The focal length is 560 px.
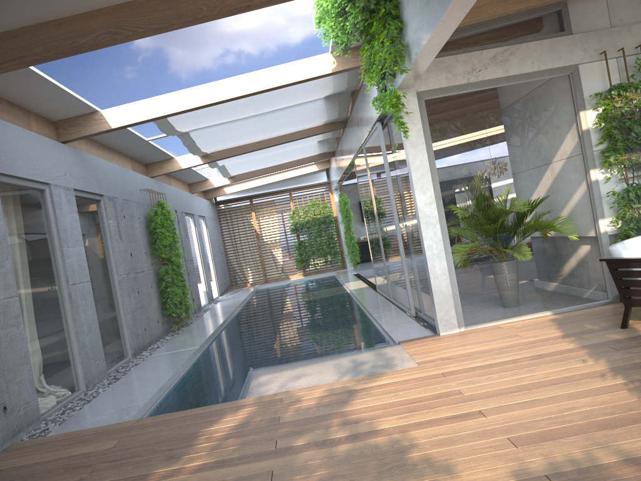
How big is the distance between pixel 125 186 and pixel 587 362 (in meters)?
7.66

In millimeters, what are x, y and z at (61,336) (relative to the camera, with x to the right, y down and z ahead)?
(-2921, 1084, 6264)

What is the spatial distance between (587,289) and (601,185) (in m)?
1.15

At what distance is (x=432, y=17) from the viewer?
4259mm

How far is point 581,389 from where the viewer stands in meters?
3.68

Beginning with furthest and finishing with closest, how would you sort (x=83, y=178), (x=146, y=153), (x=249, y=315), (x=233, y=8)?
(x=249, y=315)
(x=146, y=153)
(x=83, y=178)
(x=233, y=8)

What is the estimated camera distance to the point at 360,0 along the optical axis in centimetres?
511

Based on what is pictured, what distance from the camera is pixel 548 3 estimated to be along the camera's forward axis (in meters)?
5.66

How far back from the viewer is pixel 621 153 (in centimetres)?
597

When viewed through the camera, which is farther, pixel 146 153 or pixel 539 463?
pixel 146 153

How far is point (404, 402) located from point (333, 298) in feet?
26.0

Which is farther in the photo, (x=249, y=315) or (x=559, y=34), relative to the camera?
(x=249, y=315)

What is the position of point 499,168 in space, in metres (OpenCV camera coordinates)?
(1.97, -0.79, 6.11)

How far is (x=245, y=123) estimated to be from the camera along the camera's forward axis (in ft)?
32.2

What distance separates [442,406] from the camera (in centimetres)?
382

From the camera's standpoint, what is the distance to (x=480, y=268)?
6.11 meters

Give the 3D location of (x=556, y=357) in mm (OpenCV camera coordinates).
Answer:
(1901, 944, 4466)

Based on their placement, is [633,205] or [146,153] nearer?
[633,205]

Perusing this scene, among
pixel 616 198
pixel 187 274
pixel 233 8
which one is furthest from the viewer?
pixel 187 274

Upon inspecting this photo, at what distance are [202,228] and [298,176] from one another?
14.8 feet

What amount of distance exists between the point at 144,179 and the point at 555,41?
760 centimetres

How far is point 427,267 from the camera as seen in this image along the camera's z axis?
6088 millimetres

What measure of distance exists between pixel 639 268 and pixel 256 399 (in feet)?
11.7
